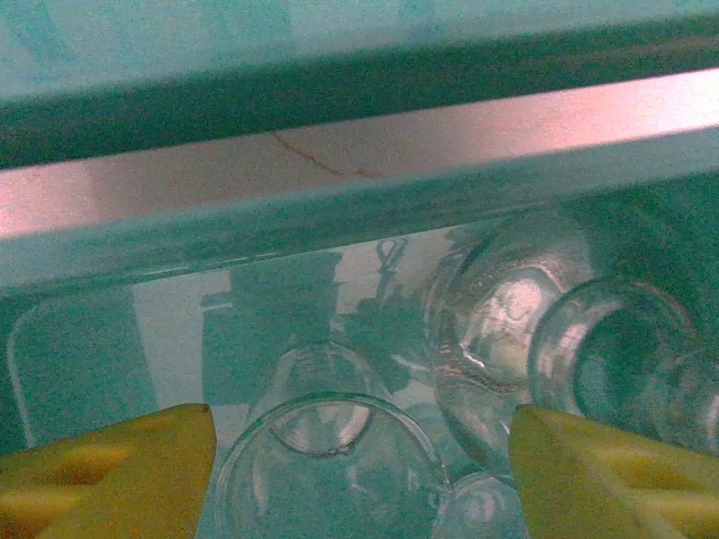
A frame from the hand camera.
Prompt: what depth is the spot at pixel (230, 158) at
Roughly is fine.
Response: Approximately 6 inches

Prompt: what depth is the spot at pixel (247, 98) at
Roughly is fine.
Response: Approximately 6 inches

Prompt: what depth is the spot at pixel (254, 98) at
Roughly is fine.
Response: Approximately 6 inches

